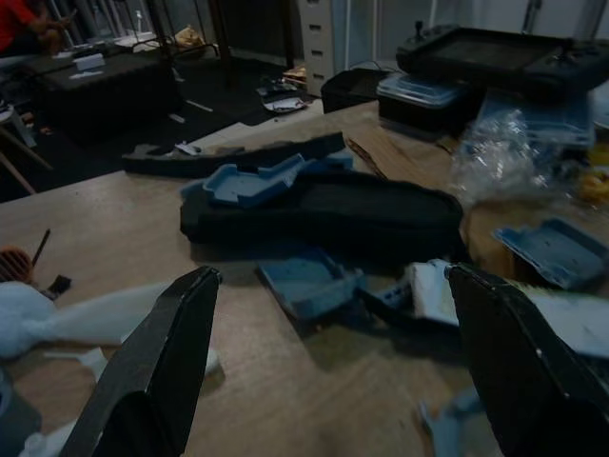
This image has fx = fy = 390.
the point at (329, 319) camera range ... 26 centimetres.
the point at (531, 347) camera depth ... 7 centimetres.
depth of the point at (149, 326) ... 8 centimetres.
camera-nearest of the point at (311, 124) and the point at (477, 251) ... The point at (477, 251).
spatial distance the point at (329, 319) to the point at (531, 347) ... 19 centimetres.
